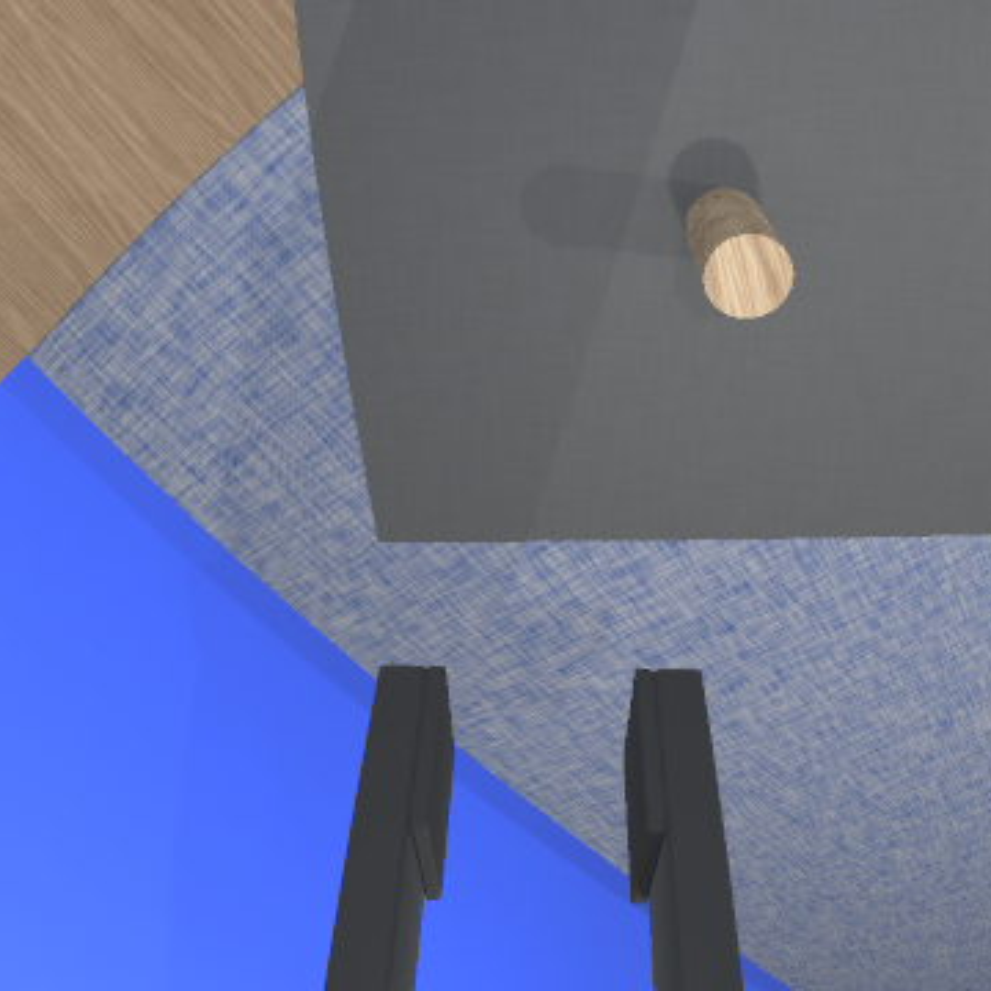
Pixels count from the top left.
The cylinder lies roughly 0.255m from the fingertips.
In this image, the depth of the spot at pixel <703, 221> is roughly 0.345m.
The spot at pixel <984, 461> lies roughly 0.422m from the fingertips.
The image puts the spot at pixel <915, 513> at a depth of 0.465m.
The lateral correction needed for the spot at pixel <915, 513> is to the right.
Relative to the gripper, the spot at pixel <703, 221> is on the right.
